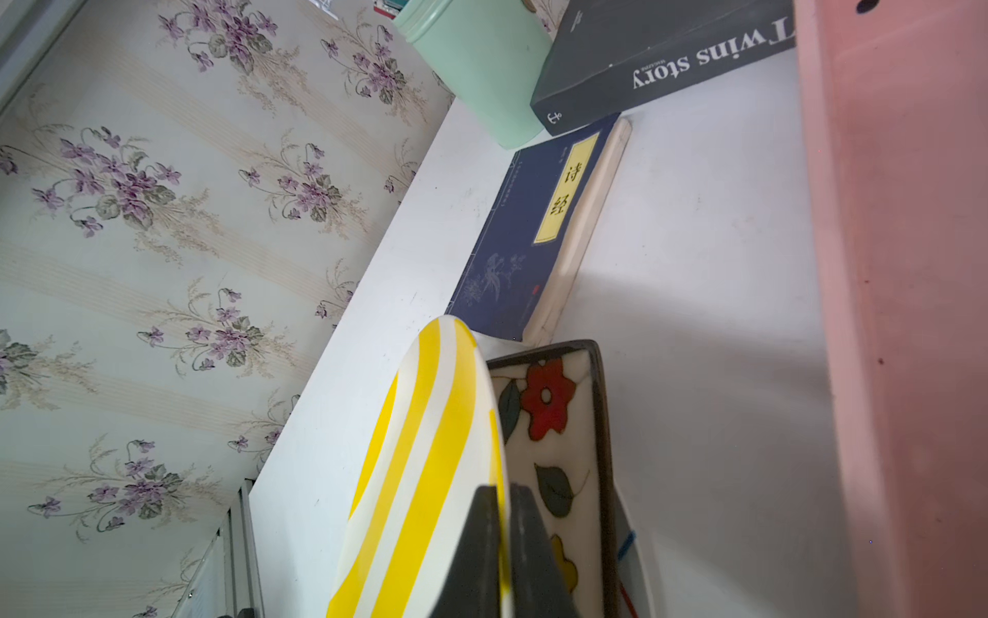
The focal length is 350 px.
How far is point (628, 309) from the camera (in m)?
0.213
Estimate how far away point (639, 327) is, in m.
0.204
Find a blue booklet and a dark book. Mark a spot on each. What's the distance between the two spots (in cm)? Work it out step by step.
Blue booklet: pixel (516, 250), depth ~ 29.8 cm
Dark book: pixel (633, 50), depth ~ 25.5 cm
Offset across the image ~ 15.5 cm
Depth offset = 29.8 - 25.5 = 4.3 cm
Straight-line distance = sqrt(offset across the image**2 + depth offset**2) = sqrt(15.5**2 + 4.3**2) = 16.1 cm
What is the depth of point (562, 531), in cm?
16.7
